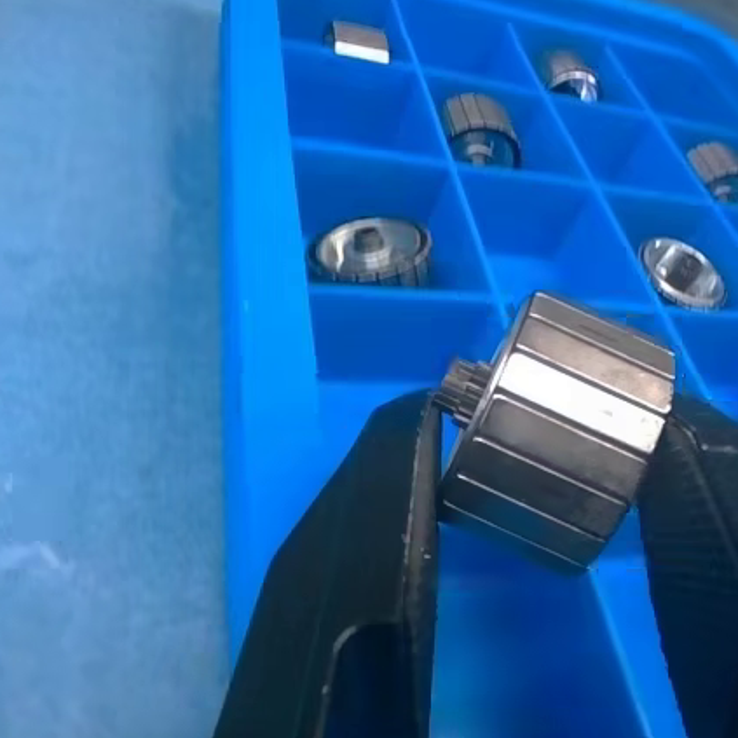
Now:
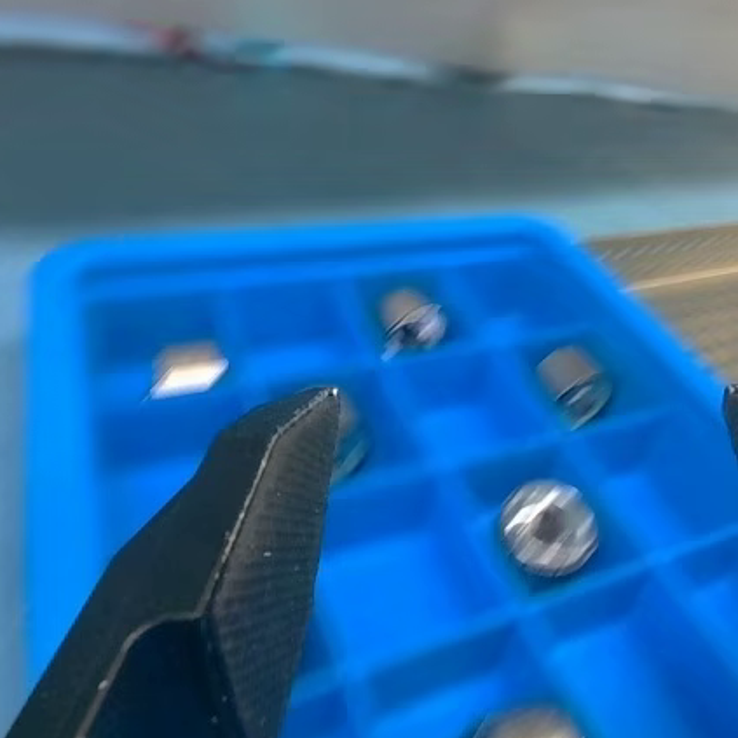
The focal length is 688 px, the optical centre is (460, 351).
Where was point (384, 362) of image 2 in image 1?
[545, 97]
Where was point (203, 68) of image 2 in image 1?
out of view
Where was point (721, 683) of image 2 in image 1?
out of view
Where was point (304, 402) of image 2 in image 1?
on the gripper
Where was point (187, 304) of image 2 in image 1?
out of view
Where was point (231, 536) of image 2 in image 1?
on the gripper
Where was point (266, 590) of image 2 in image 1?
on the gripper
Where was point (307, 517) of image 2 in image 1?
on the gripper
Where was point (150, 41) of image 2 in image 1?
out of view
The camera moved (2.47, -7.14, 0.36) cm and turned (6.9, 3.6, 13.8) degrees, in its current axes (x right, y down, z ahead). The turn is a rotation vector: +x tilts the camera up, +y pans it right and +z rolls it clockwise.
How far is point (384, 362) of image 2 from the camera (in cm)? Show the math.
Match in image 1: (545, 97)
Lens distortion: small
Without the rotation = (545, 97) rotated by (-6.9, -3.6, -13.8) degrees = (449, 180)
Disparity in y = 180 − 362 = -182 px
Pixels from centre = 180 − 351 = -171 px
Depth = (focal length × move down − pixels from centre × move ahead) / disparity = (688 × (-7.14) − (-171) × 0.36) / (-182) = (-4912.32 − (-61.56)) / (-182) = -4850.76 / (-182) = 26.7 cm
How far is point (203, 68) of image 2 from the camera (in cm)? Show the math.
Match in image 1: out of view, so can't triangulate
Depth by eye ≈ 56.0 cm
